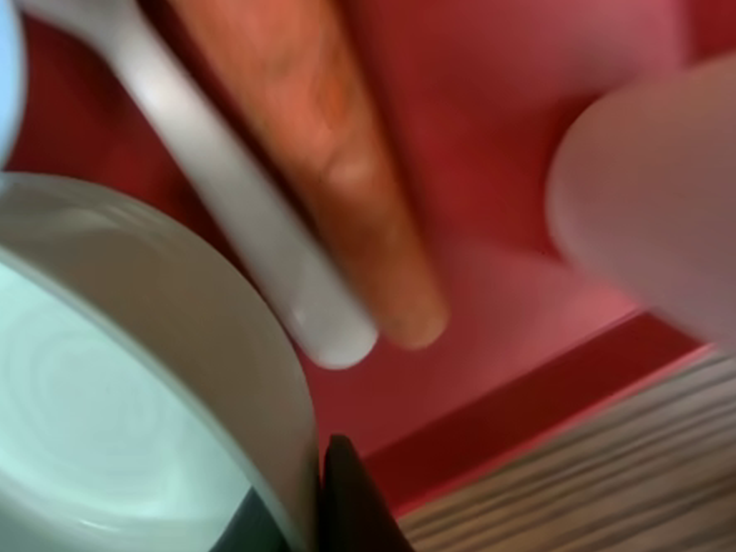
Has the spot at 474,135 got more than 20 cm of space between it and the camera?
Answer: no
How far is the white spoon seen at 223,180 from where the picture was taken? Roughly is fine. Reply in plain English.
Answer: The white spoon seen at 223,180 sits 13 cm from the camera.
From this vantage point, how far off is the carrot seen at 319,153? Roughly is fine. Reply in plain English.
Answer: The depth at the carrot seen at 319,153 is 12 cm.
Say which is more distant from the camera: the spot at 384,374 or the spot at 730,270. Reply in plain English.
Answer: Of the spot at 384,374 and the spot at 730,270, the one farther from the camera is the spot at 384,374.
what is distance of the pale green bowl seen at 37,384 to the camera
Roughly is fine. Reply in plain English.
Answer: From the lens, the pale green bowl seen at 37,384 is about 11 cm away.
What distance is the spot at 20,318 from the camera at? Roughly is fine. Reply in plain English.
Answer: The distance between the lens and the spot at 20,318 is 11 cm.
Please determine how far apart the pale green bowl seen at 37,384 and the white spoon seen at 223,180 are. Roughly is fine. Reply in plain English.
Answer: Between the pale green bowl seen at 37,384 and the white spoon seen at 223,180, the distance is 6 cm.
